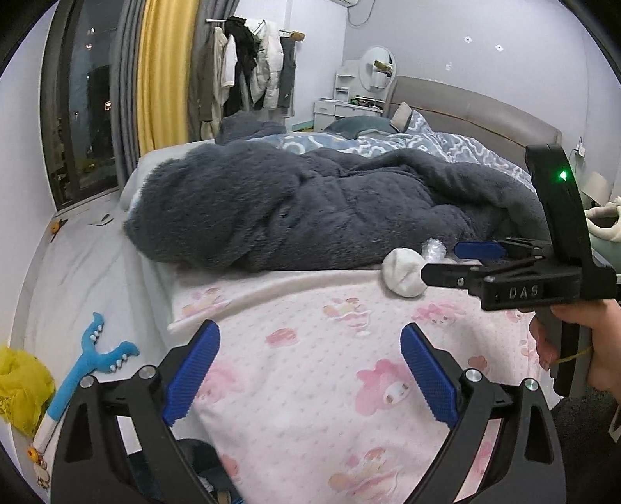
If I'm looking through this camera, how far away is pixel (505, 324), in centimeters? Reply in plain English.
Answer:
I'd estimate 24.9 centimeters.
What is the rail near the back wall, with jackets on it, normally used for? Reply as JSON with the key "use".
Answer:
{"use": "hanging clothes"}
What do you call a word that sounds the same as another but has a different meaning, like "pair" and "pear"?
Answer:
A homophone
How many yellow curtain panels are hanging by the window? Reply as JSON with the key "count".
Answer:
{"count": 1}
If I drew a straight line from the dark grey fluffy blanket at (311, 210) to the pink cartoon-printed bed sheet at (311, 374), how long would it be, in centimeters? Reply in plain English.
Answer:
Somewhere around 19.9 centimeters.
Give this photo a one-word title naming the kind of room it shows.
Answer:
Bedroom
